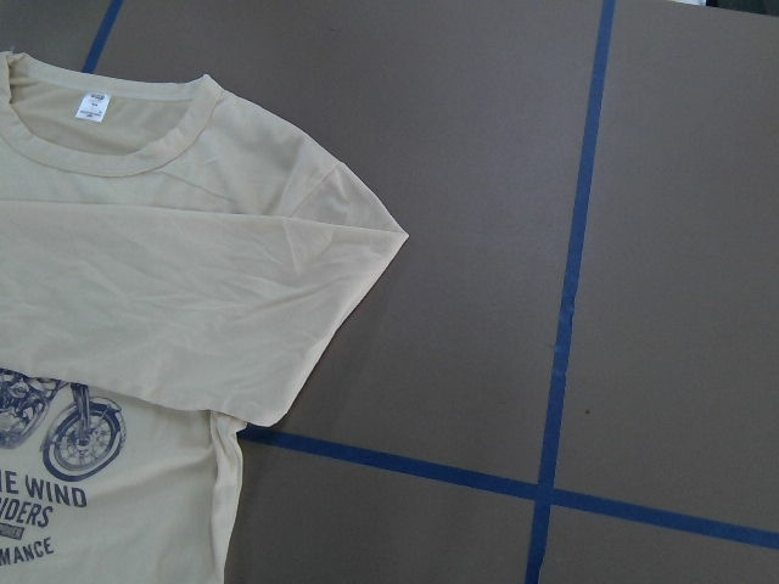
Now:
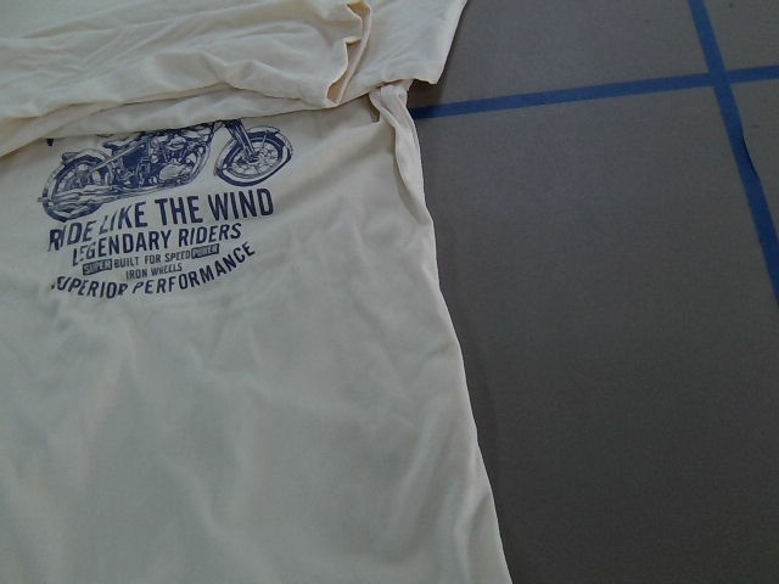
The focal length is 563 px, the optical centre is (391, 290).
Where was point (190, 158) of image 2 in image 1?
[27, 413]
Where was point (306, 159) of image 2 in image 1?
[129, 464]
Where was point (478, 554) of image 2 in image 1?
out of view
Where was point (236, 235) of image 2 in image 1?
[43, 523]
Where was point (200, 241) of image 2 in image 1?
[8, 517]
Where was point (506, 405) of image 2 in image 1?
out of view
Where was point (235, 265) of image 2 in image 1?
[33, 558]
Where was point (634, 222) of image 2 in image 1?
out of view
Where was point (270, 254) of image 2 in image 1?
[66, 560]
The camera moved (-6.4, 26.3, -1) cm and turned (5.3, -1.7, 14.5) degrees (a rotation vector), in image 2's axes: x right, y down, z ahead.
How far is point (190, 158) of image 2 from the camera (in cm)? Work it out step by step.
Same point in image 1: (27, 413)
Lens distortion: small
Without the rotation = (27, 413) rotated by (-5.3, 1.7, -14.5) degrees = (88, 553)
Shift in y = 553 - 158 = 395 px
Pixels from centre = 553 - 290 = 263 px
Depth = (focal length · move down - pixels from centre · move ahead) / shift = (563 · 26.3 - 263 · (-1)) / 395 = (14806.9 - (-263)) / 395 = 15069.9 / 395 = 38.2 cm
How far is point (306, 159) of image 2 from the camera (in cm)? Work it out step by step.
Same point in image 1: (129, 464)
Lens distortion: small
Without the rotation = (129, 464) rotated by (-5.3, 1.7, -14.5) degrees = (199, 580)
Shift in y = 580 - 159 = 421 px
Pixels from centre = 580 - 290 = 290 px
Depth = (focal length · move down - pixels from centre · move ahead) / shift = (563 · 26.3 - 290 · (-1)) / 421 = (14806.9 - (-290)) / 421 = 15096.9 / 421 = 35.9 cm
